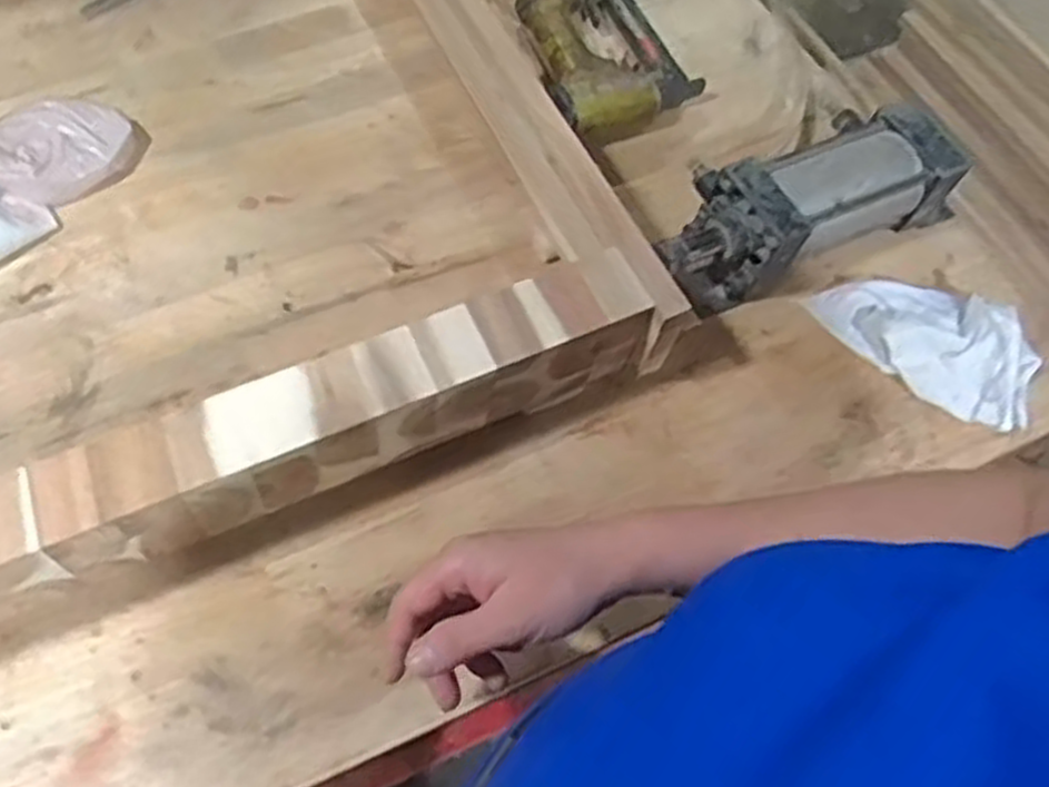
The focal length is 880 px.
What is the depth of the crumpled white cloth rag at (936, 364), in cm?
65.7
